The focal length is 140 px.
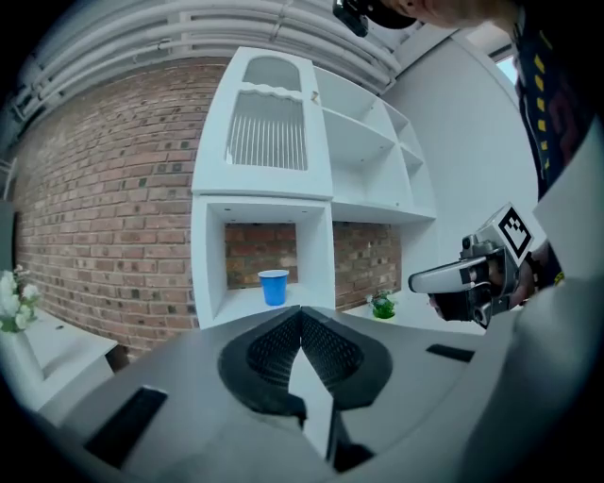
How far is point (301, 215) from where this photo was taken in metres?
0.410

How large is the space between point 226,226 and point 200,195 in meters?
0.314

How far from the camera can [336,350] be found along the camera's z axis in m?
0.062

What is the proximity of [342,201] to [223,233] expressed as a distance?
378 millimetres

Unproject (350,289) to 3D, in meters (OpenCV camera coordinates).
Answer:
(0.275, 0.278, 0.747)

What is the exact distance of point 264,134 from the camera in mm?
286

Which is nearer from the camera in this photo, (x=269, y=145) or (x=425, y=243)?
(x=269, y=145)

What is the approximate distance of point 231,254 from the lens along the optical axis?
53.5 centimetres

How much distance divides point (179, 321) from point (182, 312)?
0.045m

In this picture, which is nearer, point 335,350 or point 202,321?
point 335,350

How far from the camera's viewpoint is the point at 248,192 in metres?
0.267

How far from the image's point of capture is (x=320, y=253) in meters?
0.361

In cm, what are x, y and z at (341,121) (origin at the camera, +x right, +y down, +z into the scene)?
(14.1, -41.9, 40.9)

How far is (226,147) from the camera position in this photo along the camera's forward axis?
247mm

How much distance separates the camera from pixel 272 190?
27.5 centimetres

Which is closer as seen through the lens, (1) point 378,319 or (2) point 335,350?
(2) point 335,350

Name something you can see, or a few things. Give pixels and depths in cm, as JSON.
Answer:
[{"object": "cup", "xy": [274, 285], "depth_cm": 31.8}]

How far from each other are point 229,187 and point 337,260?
613mm
